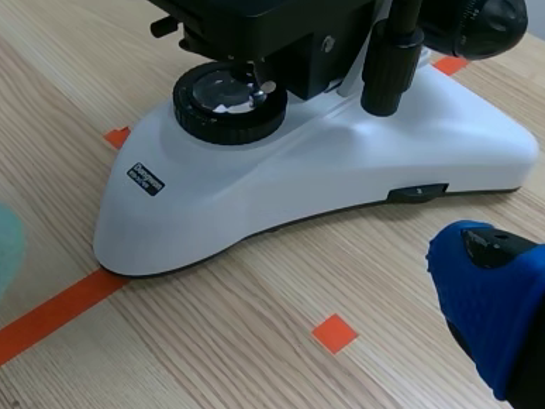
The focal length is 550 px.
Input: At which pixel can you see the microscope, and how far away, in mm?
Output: (328,162), 331 millimetres
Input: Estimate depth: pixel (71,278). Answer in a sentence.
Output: From the look of it, pixel (71,278) is 328 millimetres from the camera.
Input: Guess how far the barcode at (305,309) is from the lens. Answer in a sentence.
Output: I'd need a view that shows the barcode, and this one doesn't.
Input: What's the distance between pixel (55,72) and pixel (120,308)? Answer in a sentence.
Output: Pixel (120,308) lies at a distance from pixel (55,72) of about 240 millimetres.
